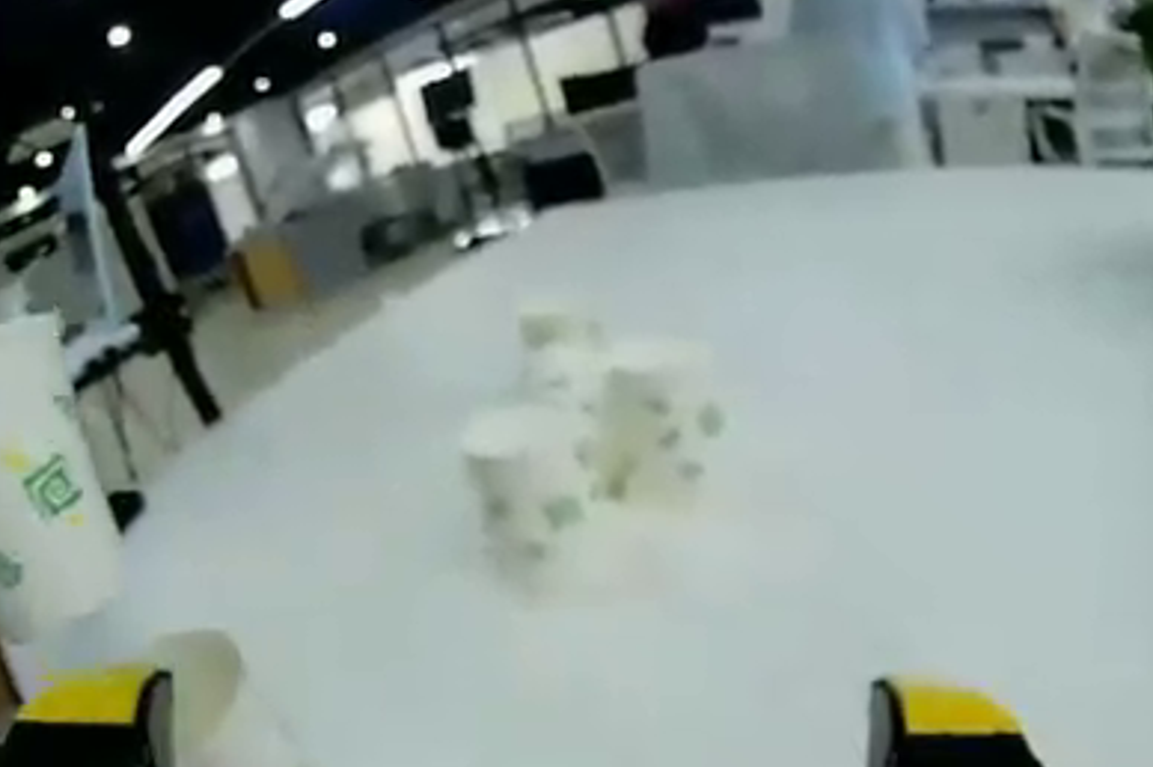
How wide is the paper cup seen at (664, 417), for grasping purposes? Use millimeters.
64 mm
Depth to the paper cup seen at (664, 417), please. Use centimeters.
30.4 cm
